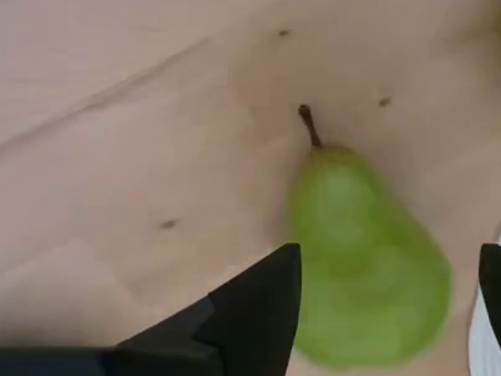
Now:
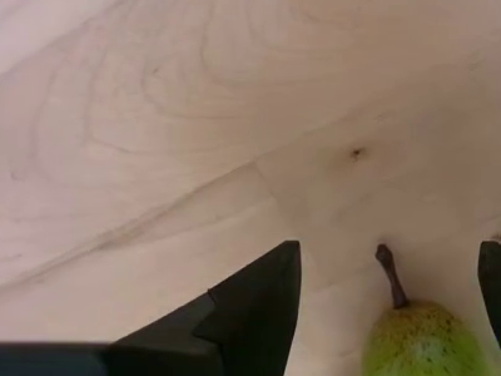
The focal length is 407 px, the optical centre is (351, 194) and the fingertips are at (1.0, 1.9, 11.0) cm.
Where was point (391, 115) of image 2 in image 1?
[304, 7]
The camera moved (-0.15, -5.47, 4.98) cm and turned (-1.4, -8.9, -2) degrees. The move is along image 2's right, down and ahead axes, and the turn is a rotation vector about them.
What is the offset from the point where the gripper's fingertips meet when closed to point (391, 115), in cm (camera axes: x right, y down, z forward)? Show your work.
Same point in image 1: (304, 7)
Lens distortion: small
Without the rotation = (304, 7) rotated by (1.4, 8.9, 2) degrees = (374, -5)
Disparity in y = -5 - 115 = -120 px
Pixels from centre = -5 - 194 = -199 px
Depth = (focal length × move down - pixels from centre × move ahead) / disparity = (407 × (-5.47) - (-199) × 4.98) / (-120) = (-2226.29 - (-991.02)) / (-120) = -1235.27 / (-120) = 10.3 cm
Right of the camera = (x - centre x) × depth / focal length = (391 - 351) × 10.3 / 407 = 1.0 cm
Down from the camera = (y - centre y) × depth / focal length = (115 - 194) × 10.3 / 407 = -2.0 cm
Offset = (right, down, depth) - fingertips = (1.0, -2.0, 10.3) - (1.0, 1.9, 11.0) = (0.0, -3.9, -0.7) cm
Between the fingers? no
